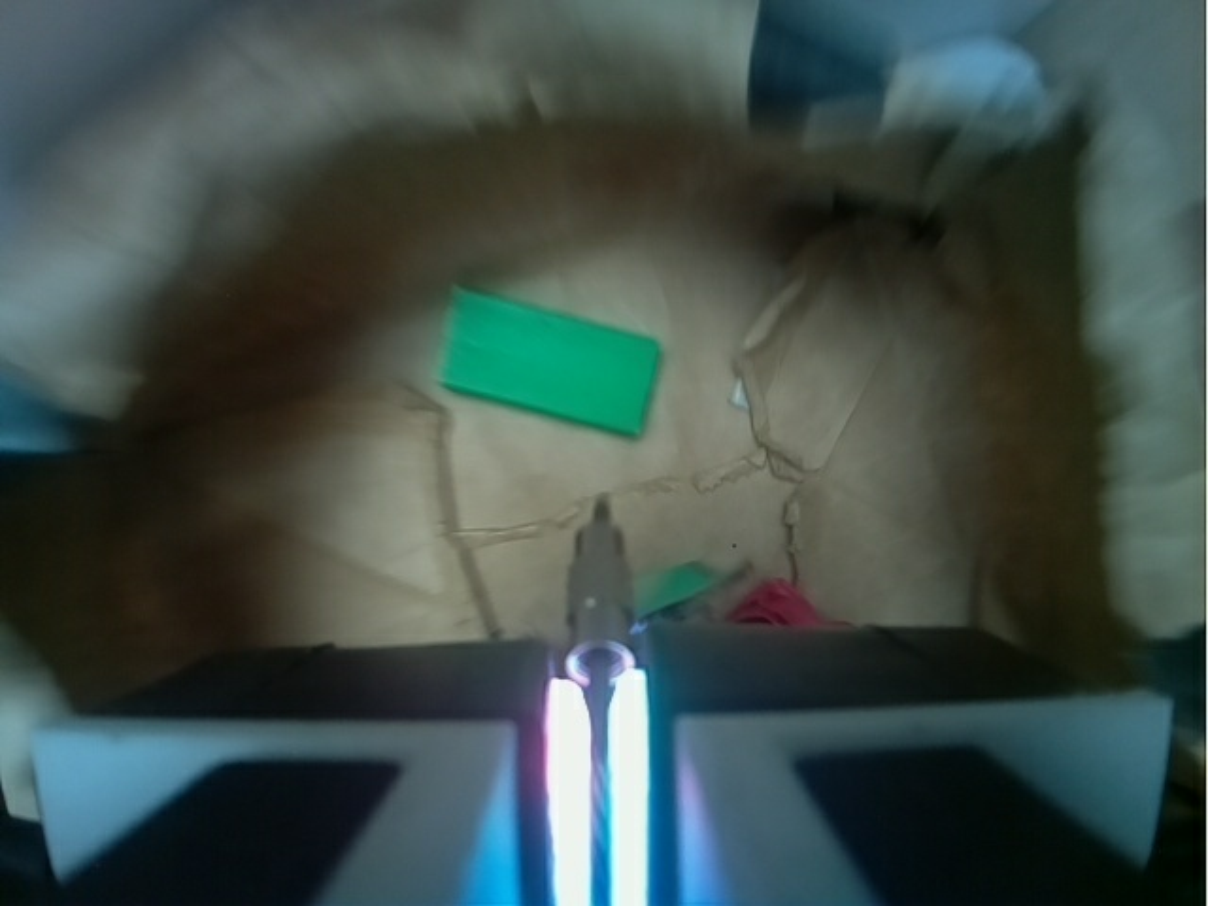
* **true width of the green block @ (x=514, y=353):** 2.8 centimeters
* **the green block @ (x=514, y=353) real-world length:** 6.2 centimeters
